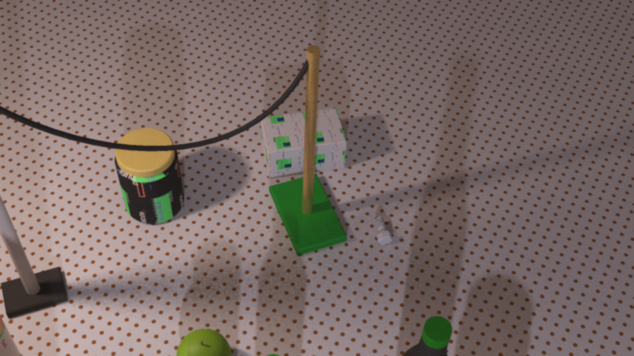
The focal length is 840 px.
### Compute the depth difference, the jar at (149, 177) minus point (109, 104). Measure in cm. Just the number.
-23

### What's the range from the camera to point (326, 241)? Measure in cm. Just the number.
121

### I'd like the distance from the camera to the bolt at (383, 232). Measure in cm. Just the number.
122

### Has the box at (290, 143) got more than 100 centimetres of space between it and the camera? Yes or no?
yes

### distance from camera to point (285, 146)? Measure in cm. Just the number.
125

